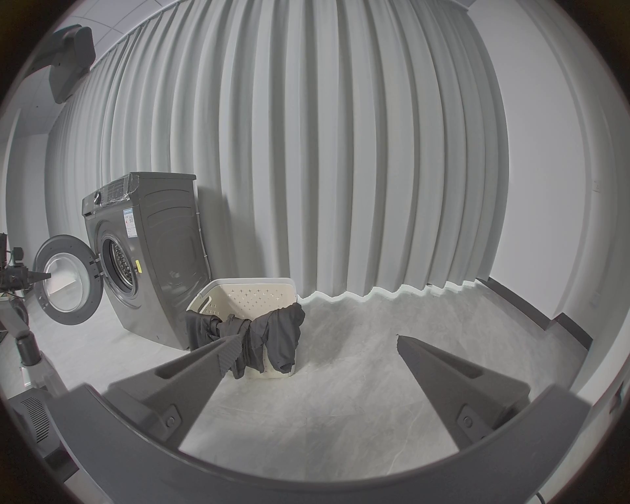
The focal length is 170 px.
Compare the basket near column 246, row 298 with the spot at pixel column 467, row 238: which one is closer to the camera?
basket near column 246, row 298
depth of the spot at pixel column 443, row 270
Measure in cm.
110.9
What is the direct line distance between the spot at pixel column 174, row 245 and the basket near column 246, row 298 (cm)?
42.0
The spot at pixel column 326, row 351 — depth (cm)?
74.3
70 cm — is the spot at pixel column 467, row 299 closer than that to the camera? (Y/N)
N.
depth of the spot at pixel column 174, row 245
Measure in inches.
25.6
